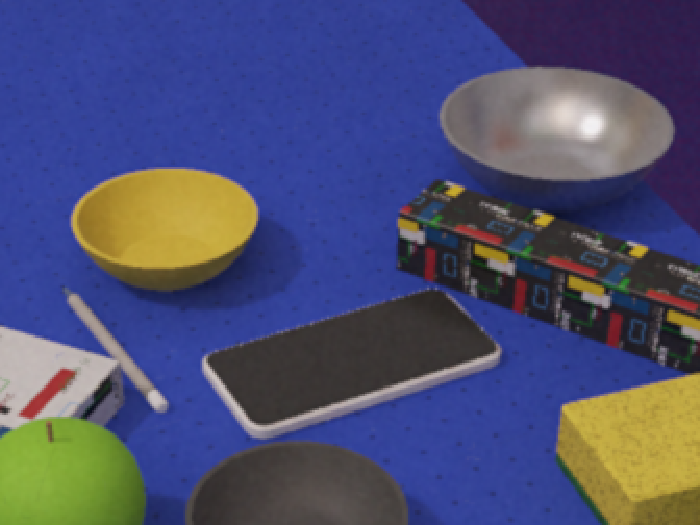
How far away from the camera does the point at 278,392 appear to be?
818 mm

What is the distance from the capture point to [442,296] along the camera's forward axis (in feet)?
2.93

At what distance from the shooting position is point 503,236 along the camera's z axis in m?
0.89

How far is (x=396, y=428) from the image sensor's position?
2.652ft

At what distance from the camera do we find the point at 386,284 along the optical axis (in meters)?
0.92

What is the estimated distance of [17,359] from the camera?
80.4 centimetres

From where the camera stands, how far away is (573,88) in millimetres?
1042

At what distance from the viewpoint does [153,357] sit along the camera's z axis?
2.804 ft

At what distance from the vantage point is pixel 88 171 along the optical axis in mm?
1016
